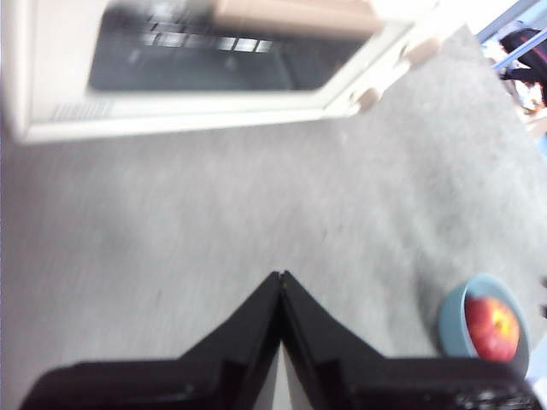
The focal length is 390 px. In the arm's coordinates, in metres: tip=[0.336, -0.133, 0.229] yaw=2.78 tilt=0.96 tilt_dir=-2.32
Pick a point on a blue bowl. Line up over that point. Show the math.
Blue bowl: pixel (456, 343)
Spot straight below the gripper: (141, 370)
Gap right in the picture ≈ 0.314 m
Gap up in the picture ≈ 0.038 m
Picture right, in the arm's axes = (cos(yaw), sin(yaw)) = (cos(2.78), sin(2.78)) = (-0.935, 0.354)
Picture up, in the arm's axes = (-sin(yaw), cos(yaw)) = (-0.354, -0.935)
Move = gap right * picture right + gap up * picture up = 0.314 * (-0.935, 0.354) + 0.038 * (-0.354, -0.935) = (-0.307, 0.076) m
Goal = tip + move = (0.336, -0.133) + (-0.307, 0.076) = (0.029, -0.057) m
Length of the move = sqrt((-0.307)^2 + 0.076^2) = 0.316 m
Lined up already (within 0.02 m)? 0.316 >= 0.02, so no
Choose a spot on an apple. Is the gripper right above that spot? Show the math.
Apple: pixel (492, 324)
Spot straight below the gripper: (141, 370)
Gap right in the picture ≈ 0.350 m
Gap up in the picture ≈ 0.059 m
Picture right, in the arm's axes = (cos(yaw), sin(yaw)) = (cos(2.78), sin(2.78)) = (-0.935, 0.354)
Picture up, in the arm's axes = (-sin(yaw), cos(yaw)) = (-0.354, -0.935)
Move = gap right * picture right + gap up * picture up = 0.350 * (-0.935, 0.354) + 0.059 * (-0.354, -0.935) = (-0.348, 0.069) m
Goal = tip + move = (0.336, -0.133) + (-0.348, 0.069) = (-0.012, -0.064) m
Length of the move = sqrt((-0.348)^2 + 0.069^2) = 0.355 m
Lined up (within 0.02 m)? 0.355 >= 0.02, so no
